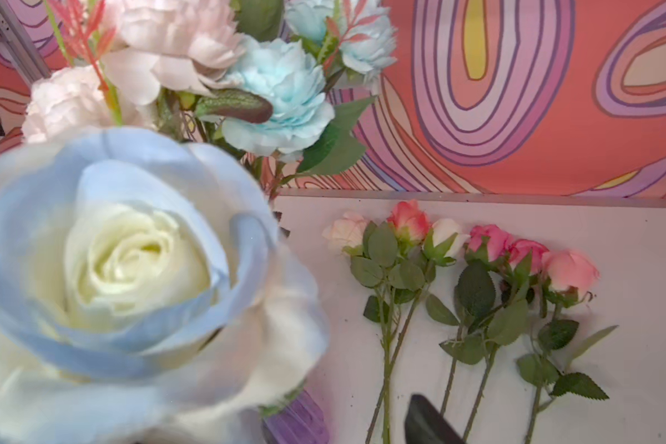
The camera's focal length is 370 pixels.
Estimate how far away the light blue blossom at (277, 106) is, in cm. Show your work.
Real size ≈ 5.6 cm
Opposite edges: (277, 151), (279, 38)
Size in pixels = √((279 − 277)² + (151 − 38)²) = 113 px
Distance from the camera = focal length × real size ÷ size in pixels = 370 × 5.6 ÷ 113 = 18.3 cm
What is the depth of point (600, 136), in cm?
50.9
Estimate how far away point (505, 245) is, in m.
0.483
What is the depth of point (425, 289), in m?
0.493
